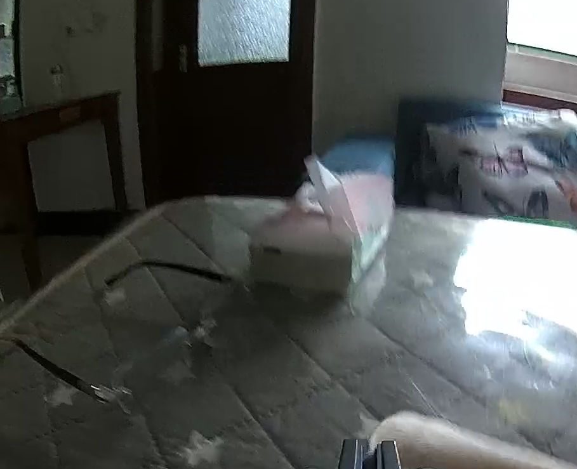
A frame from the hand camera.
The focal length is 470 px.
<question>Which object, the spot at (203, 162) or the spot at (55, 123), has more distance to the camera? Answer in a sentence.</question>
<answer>In terms of distance to the camera, between the spot at (203, 162) and the spot at (55, 123) the larger belongs to the spot at (203, 162).</answer>
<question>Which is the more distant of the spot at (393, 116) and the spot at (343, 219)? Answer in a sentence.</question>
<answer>Between the spot at (393, 116) and the spot at (343, 219), the more distant from the lens is the spot at (393, 116).</answer>
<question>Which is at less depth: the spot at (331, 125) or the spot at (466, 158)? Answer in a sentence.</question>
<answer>Between the spot at (331, 125) and the spot at (466, 158), the one closer to the camera is the spot at (466, 158).</answer>
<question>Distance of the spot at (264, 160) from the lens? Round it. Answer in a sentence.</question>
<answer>The range from the camera to the spot at (264, 160) is 2.3 m.</answer>
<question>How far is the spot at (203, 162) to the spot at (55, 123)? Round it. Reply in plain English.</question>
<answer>Straight-line distance, the spot at (203, 162) to the spot at (55, 123): 0.8 m.</answer>
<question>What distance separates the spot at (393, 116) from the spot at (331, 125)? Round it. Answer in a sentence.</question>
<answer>The 3D distance between the spot at (393, 116) and the spot at (331, 125) comes to 0.3 m.</answer>
